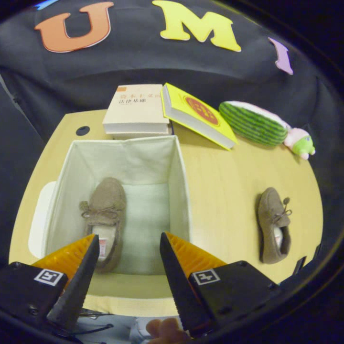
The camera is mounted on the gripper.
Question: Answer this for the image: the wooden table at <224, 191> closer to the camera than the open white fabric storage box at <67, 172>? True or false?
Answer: False.

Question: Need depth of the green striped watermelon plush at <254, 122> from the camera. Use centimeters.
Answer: The camera is 43.8 centimeters from the green striped watermelon plush at <254, 122>.

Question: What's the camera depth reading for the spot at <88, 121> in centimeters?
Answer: Somewhere near 53.2 centimeters.

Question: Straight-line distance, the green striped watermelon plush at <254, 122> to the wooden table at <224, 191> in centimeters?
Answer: About 28.6 centimeters apart.

